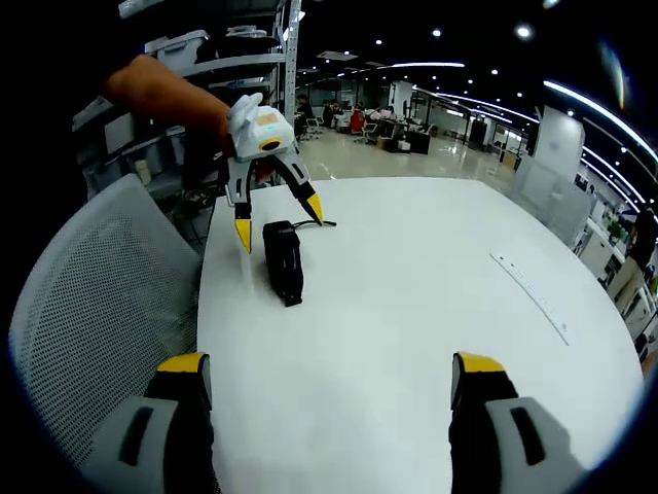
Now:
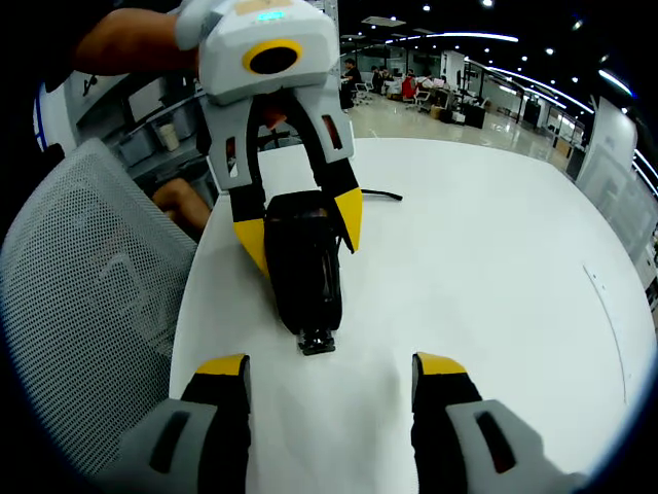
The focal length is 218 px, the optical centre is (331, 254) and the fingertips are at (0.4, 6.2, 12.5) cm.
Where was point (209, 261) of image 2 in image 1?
[214, 263]
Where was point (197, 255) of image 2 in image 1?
[204, 262]
